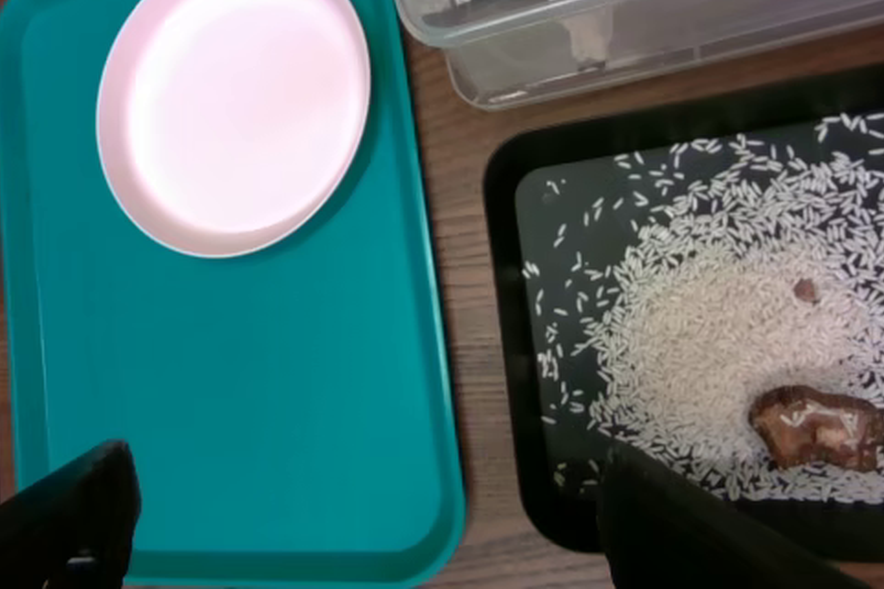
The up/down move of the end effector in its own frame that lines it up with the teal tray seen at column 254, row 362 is 134 mm down.
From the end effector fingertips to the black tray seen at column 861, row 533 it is 273 mm.
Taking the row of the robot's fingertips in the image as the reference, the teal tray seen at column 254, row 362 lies above it.
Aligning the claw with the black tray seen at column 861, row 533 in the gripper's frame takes 209 mm right and 139 mm down.
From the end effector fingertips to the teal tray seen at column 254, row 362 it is 271 mm.
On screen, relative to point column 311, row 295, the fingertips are lower.
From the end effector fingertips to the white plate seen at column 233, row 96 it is 313 mm.
